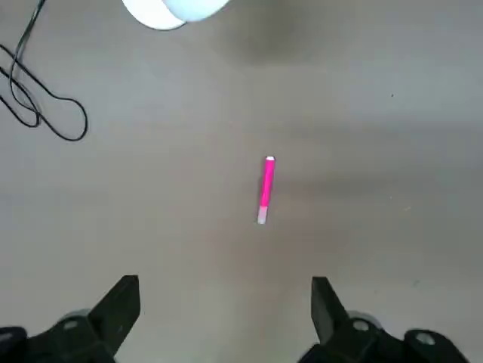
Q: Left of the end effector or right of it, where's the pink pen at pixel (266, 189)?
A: Right
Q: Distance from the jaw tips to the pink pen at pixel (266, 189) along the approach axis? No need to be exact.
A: 16 inches
